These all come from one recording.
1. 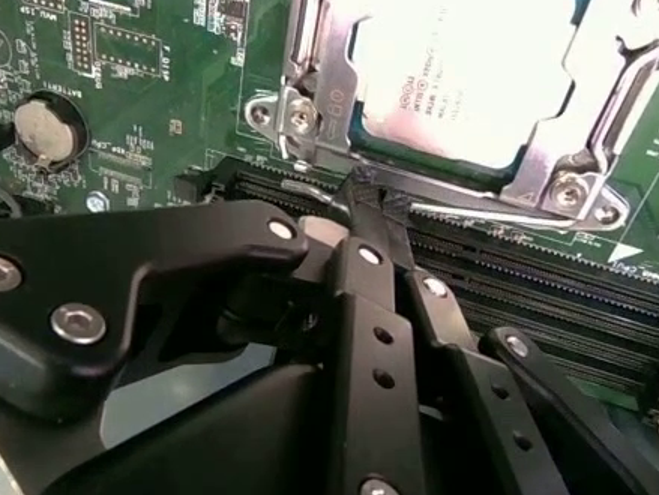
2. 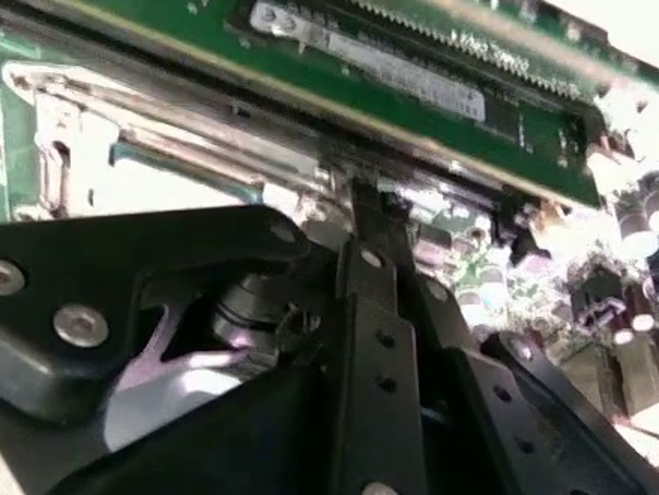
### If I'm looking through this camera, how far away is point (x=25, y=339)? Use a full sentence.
Point (x=25, y=339) lies at roughly 6.6 cm from the camera.

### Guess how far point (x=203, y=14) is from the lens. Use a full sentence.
Judging by eye, point (x=203, y=14) is 10.4 cm from the camera.

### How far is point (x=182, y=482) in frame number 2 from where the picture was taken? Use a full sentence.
The scene depth at point (x=182, y=482) in frame number 2 is 6.2 cm.

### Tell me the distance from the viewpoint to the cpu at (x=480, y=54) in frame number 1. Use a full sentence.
The cpu at (x=480, y=54) in frame number 1 appears at a camera distance of 13.2 cm.

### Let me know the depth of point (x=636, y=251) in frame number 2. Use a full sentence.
Seen from the camera, point (x=636, y=251) in frame number 2 lies at a depth of 15.2 cm.

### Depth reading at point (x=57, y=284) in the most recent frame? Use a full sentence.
Point (x=57, y=284) in the most recent frame has a depth from the camera of 7.6 cm.

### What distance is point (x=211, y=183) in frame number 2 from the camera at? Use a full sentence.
The camera is separated from point (x=211, y=183) in frame number 2 by 15.7 cm.

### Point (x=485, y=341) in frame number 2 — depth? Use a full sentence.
The distance from the camera to point (x=485, y=341) in frame number 2 is 12.1 cm.

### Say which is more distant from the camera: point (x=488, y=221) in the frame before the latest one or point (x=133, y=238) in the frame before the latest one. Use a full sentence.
Of point (x=488, y=221) in the frame before the latest one and point (x=133, y=238) in the frame before the latest one, the camera is farther from point (x=488, y=221) in the frame before the latest one.

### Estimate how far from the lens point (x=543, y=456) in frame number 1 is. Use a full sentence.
Point (x=543, y=456) in frame number 1 appears at a camera distance of 8.3 cm.

